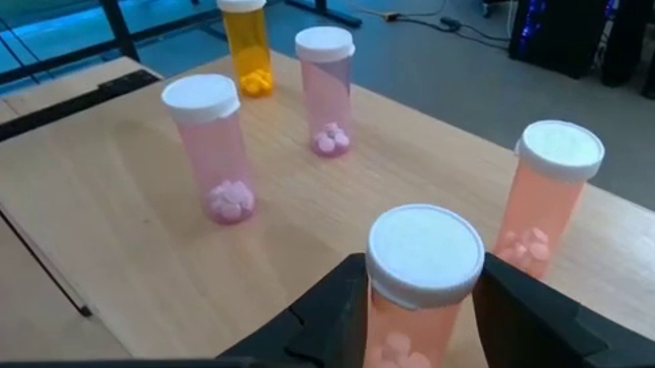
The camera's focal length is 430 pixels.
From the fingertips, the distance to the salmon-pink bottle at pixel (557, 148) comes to 61 mm.
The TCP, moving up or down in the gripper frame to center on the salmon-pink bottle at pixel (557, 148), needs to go 22 mm up.
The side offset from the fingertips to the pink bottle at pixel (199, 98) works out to 79 mm to the left.
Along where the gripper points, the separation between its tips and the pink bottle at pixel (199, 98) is 63 mm.
